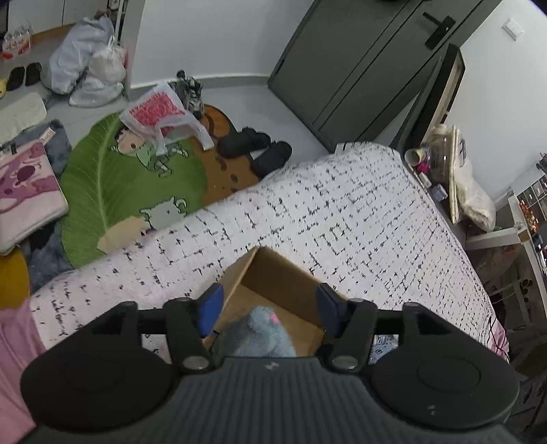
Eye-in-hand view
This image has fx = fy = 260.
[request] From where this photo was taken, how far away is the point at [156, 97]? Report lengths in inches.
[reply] 33 inches
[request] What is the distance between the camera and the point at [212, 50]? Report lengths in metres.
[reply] 1.00 metres
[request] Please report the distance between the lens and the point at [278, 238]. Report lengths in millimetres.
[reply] 360 millimetres
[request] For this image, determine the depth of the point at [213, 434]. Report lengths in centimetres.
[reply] 4 centimetres
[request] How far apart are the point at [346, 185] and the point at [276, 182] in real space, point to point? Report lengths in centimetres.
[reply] 15 centimetres
